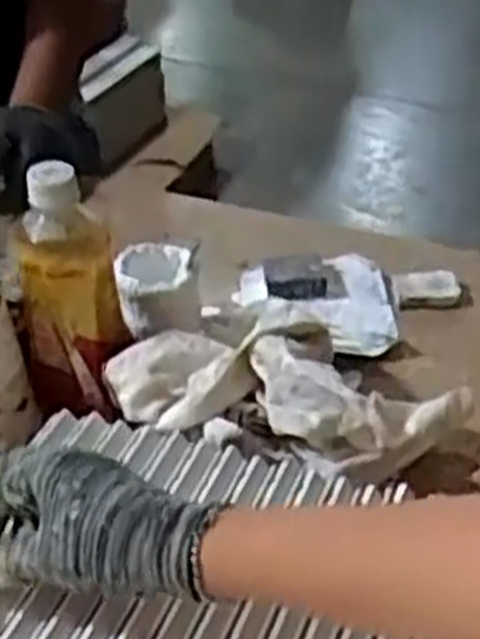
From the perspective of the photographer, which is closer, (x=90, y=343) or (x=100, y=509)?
(x=100, y=509)

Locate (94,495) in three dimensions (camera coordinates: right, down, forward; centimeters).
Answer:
(-7.1, 8.6, 50.8)

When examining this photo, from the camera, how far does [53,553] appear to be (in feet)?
1.676

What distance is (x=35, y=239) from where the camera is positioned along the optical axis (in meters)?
0.684

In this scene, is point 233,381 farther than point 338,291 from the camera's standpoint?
No

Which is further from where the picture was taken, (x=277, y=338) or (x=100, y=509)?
(x=277, y=338)

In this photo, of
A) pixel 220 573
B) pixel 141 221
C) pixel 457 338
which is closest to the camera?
pixel 220 573

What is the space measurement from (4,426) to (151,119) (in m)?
2.194

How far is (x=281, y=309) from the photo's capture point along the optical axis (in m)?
0.736

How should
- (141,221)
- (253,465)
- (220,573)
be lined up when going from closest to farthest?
1. (220,573)
2. (253,465)
3. (141,221)

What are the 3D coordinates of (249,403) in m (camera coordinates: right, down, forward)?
(0.006, 0.056, 0.694)

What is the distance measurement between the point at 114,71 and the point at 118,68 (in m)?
0.012

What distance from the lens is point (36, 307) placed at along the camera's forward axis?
710 millimetres

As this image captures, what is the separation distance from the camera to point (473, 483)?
0.709m

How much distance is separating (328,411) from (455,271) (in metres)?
0.275

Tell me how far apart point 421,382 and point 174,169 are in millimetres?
2084

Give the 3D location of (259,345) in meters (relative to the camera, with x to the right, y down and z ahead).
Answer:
(0.013, 0.017, 0.699)

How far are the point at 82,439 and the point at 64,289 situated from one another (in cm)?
10.0

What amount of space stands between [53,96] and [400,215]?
161.8cm

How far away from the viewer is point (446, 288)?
0.876m

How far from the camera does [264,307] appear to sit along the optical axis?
2.466 feet

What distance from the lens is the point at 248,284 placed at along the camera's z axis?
35.27 inches

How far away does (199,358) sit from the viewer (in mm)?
711
